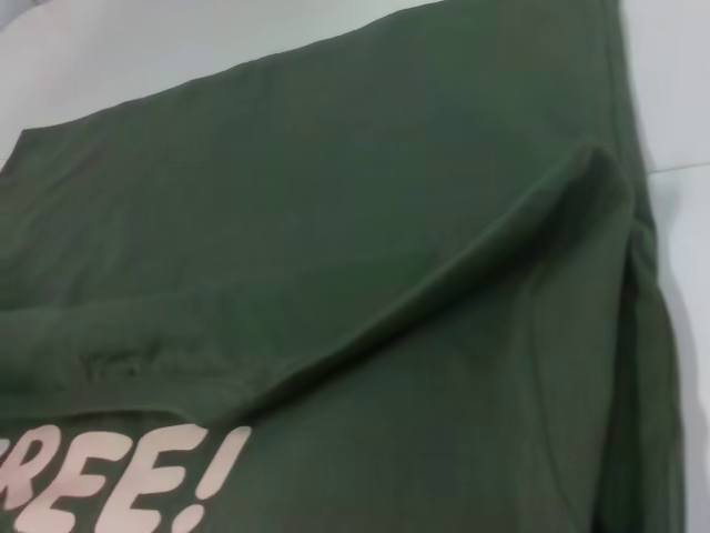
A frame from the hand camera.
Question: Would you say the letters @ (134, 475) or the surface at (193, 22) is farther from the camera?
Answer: The surface at (193, 22).

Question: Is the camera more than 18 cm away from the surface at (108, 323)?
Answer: Yes.

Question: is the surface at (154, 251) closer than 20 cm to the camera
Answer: No.

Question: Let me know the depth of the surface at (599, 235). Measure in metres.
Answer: 0.294 m.

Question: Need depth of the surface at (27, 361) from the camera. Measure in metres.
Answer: 0.391 m.

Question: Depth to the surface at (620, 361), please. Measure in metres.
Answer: 0.253 m.

